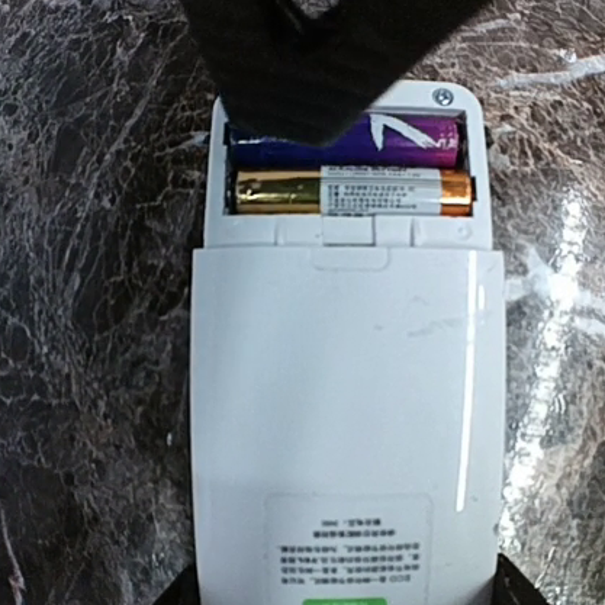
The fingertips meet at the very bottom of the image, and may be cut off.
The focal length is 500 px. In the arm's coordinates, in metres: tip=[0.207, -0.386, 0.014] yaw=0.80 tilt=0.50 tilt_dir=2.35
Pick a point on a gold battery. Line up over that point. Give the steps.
Gold battery: at (261, 190)
Where the gripper would land: (346, 586)
Error right in the image ≈ -0.013 m
Error up in the image ≈ 0.077 m
Image right, in the arm's axes = (cos(yaw), sin(yaw)) = (cos(0.80), sin(0.80)) = (0.697, 0.717)
Image up, in the arm's axes = (-sin(yaw), cos(yaw)) = (-0.717, 0.697)
Move = error right × image right + error up × image up = -0.013 × (0.697, 0.717) + 0.077 × (-0.717, 0.697) = (-0.064, 0.044) m
Goal = tip + move = (0.207, -0.386) + (-0.064, 0.044) = (0.143, -0.342) m
Distance to move = √((-0.064)² + 0.044²) = 0.078 m
Already lined up (within 0.02 m)? 0.078 ≥ 0.02, so no
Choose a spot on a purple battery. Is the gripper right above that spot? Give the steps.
Purple battery: at (380, 140)
Where the gripper would land: (346, 586)
Error right in the image ≈ 0.008 m
Error up in the image ≈ 0.085 m
Image right, in the arm's axes = (cos(yaw), sin(yaw)) = (cos(0.80), sin(0.80)) = (0.697, 0.717)
Image up, in the arm's axes = (-sin(yaw), cos(yaw)) = (-0.717, 0.697)
Move = error right × image right + error up × image up = 0.008 × (0.697, 0.717) + 0.085 × (-0.717, 0.697) = (-0.055, 0.065) m
Goal = tip + move = (0.207, -0.386) + (-0.055, 0.065) = (0.152, -0.321) m
Distance to move = √((-0.055)² + 0.065²) = 0.085 m
Lined up (within 0.02 m)? 0.085 ≥ 0.02, so no
